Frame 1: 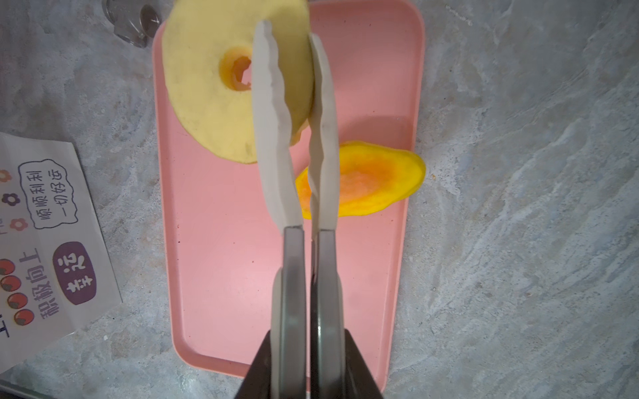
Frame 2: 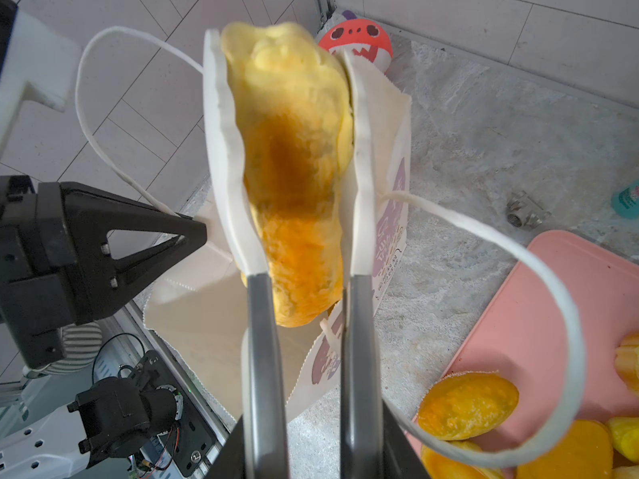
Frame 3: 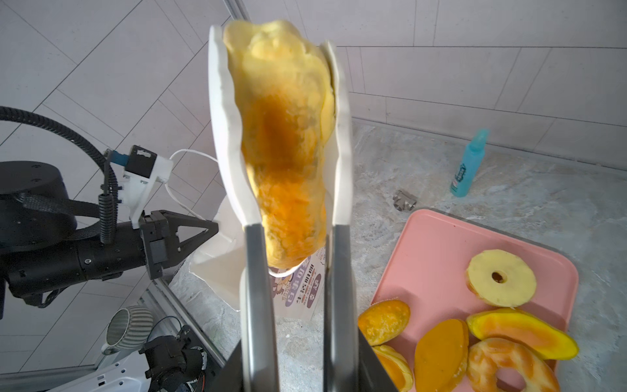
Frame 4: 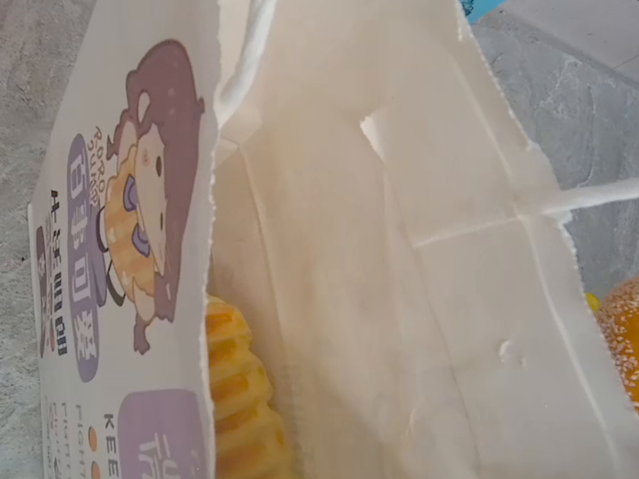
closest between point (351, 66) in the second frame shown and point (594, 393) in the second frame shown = point (351, 66) in the second frame shown
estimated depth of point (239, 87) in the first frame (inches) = 4.9
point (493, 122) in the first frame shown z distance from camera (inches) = 7.9
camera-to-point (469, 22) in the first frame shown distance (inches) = 7.6
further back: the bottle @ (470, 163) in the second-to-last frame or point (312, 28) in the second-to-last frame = point (312, 28) in the second-to-last frame
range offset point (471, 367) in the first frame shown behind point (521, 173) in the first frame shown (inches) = 1.4
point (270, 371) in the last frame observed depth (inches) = 10.2
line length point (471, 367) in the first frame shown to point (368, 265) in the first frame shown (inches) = 5.9
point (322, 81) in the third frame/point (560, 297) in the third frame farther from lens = point (560, 297) in the third frame
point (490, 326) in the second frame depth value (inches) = 14.0
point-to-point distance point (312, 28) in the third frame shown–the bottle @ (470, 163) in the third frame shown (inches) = 18.6
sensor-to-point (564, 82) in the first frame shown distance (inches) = 7.4
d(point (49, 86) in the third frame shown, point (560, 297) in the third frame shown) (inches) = 38.7
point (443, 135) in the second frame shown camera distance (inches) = 18.1
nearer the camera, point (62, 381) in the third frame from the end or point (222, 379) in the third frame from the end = point (222, 379) in the third frame from the end
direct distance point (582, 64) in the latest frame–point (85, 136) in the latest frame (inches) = 29.8
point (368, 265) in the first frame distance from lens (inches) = 9.4
